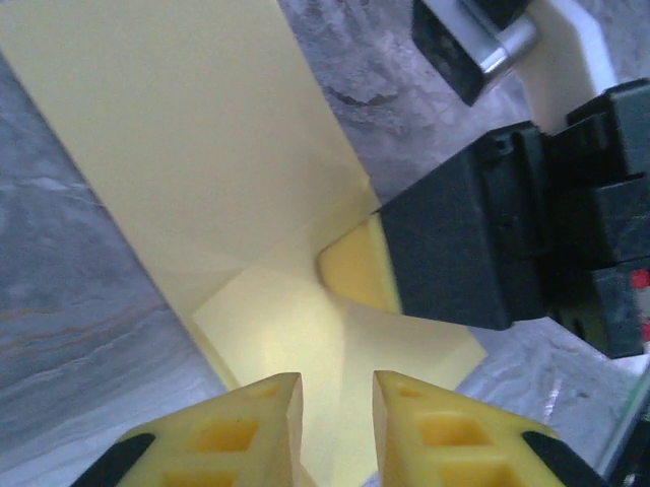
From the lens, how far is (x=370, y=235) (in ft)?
0.433

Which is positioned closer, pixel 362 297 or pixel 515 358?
pixel 362 297

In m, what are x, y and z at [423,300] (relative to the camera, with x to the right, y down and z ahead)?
(0.030, 0.018, 0.129)

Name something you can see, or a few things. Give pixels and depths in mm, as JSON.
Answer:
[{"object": "yellow paper", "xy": [183, 152], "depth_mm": 138}]

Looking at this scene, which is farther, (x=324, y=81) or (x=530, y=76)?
(x=324, y=81)

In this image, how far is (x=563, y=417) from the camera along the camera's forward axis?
0.814ft

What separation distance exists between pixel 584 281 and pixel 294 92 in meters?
0.124

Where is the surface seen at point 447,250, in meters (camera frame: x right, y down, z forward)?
(0.037, 0.002, 0.125)

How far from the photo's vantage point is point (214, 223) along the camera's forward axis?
142mm

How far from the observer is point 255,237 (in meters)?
0.149

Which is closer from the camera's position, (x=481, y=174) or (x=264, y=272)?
(x=481, y=174)

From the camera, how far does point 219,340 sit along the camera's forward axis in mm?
140

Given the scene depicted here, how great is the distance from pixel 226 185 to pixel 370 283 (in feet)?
0.206

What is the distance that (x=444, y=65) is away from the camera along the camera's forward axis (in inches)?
6.21

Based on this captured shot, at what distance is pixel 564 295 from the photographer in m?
0.120

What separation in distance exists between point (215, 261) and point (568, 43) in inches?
5.27

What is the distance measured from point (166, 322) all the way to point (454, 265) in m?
0.095

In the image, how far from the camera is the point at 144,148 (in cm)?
13.1
